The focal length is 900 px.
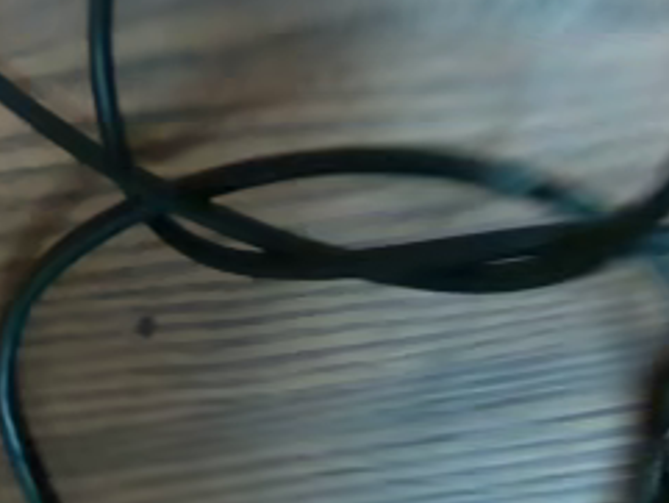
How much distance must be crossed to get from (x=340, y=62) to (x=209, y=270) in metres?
0.04

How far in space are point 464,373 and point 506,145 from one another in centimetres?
4.3

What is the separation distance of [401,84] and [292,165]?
0.02m

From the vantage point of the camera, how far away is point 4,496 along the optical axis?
0.586 ft

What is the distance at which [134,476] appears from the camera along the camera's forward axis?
177 mm

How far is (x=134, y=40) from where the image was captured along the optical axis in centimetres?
15.8

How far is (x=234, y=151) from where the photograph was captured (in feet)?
0.53

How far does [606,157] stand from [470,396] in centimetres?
5.1

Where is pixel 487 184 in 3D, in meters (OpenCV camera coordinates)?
(0.027, -0.012, 0.164)

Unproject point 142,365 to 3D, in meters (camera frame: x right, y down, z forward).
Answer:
(-0.037, 0.021, 0.172)

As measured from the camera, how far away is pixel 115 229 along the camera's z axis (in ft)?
0.54

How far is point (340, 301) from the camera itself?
169mm

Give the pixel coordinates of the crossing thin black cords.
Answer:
(378, 257)

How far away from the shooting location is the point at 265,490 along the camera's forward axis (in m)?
0.18

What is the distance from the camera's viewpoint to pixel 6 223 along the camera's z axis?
166mm
